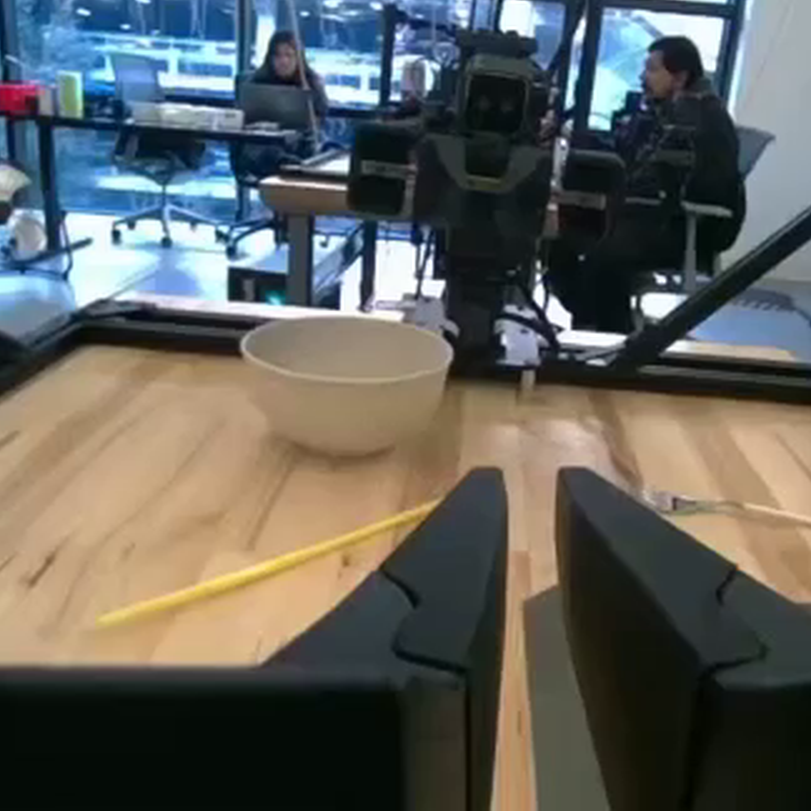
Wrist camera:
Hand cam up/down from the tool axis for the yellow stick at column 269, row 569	Down
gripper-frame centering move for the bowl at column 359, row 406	0.08 m to the left, 0.15 m down
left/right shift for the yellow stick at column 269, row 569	0.12 m to the left
